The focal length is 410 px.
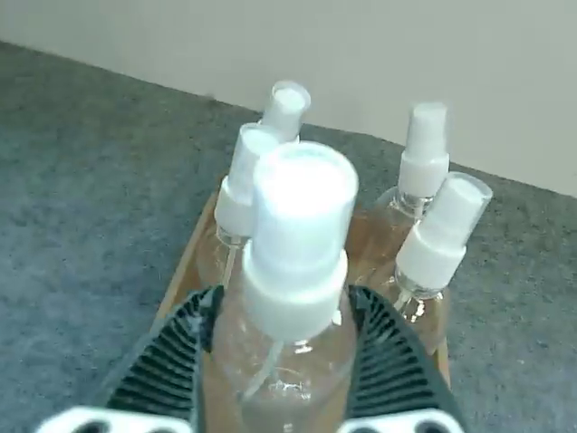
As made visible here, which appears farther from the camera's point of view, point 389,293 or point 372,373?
point 389,293

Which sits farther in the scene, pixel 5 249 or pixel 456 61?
pixel 456 61

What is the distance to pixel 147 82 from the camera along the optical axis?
446 mm

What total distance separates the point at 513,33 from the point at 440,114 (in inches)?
6.86

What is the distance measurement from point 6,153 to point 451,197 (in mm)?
372

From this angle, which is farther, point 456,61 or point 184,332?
point 456,61

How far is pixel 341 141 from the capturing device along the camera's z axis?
15.50 inches

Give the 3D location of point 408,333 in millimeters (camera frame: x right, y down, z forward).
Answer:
(29, 28, 97)

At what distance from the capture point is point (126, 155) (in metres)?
0.367

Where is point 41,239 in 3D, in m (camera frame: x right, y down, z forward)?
(-0.178, 0.017, 0.301)

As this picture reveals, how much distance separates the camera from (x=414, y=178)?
19.2 cm

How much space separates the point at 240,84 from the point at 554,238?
316mm

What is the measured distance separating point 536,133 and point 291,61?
22.2 centimetres

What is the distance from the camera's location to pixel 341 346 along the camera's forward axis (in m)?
0.111

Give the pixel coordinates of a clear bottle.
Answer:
(287,353)

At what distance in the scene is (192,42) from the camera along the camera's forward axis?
1.304 feet

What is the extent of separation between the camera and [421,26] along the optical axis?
12.47 inches

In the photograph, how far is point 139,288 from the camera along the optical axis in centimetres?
27.9
